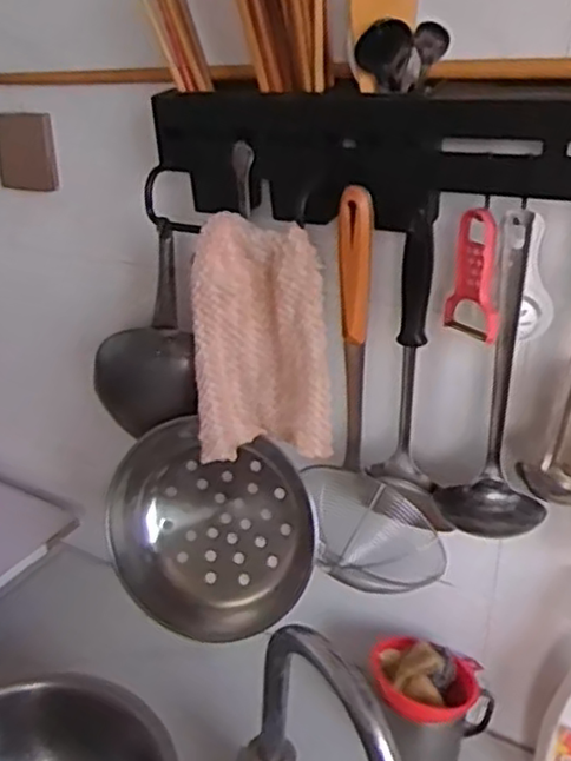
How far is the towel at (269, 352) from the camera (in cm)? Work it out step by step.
Endpoints: (218, 212), (234, 459)
Actual span ≈ 22.3 cm
Apparent span = sqrt((234 - 218)^2 + (459 - 212)^2) = 248 px
Focal length ≈ 780 px
Depth = focal length * actual span / apparent span = 780 * 22.3 / 248 = 70.1 cm
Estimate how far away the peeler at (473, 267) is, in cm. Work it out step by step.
Endpoints: (471, 208), (471, 336)
Actual span ≈ 9.9 cm
Apparent span = 336 - 208 = 128 px
Depth = focal length * actual span / apparent span = 780 * 9.9 / 128 = 60.3 cm
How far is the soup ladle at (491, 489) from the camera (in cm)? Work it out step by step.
Endpoints: (508, 211), (521, 535)
Actual span ≈ 26.3 cm
Apparent span = sqrt((521 - 508)^2 + (535 - 211)^2) = 324 px
Depth = focal length * actual span / apparent span = 780 * 26.3 / 324 = 63.3 cm
